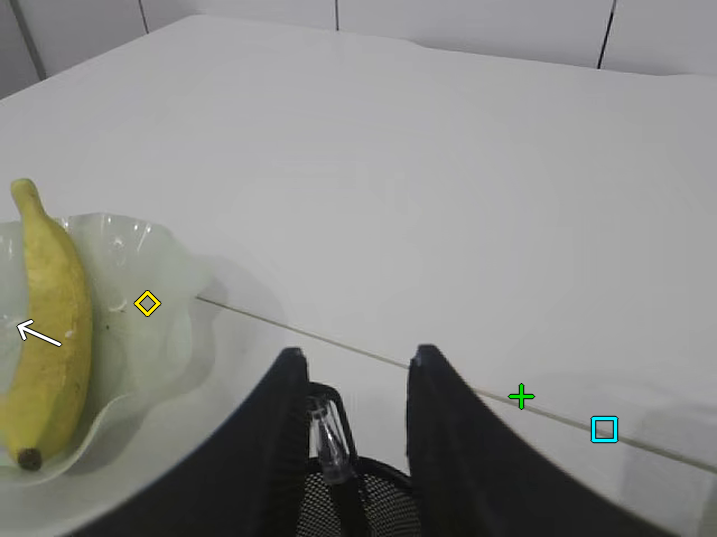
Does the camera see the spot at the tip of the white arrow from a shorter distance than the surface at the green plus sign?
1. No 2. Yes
1
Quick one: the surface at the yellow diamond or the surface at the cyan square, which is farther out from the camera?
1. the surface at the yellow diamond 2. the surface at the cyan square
1
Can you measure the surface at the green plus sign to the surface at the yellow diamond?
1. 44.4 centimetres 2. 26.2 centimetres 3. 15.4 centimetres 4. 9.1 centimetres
2
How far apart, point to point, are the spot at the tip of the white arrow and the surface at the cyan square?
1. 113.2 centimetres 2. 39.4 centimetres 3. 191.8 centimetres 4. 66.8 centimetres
2
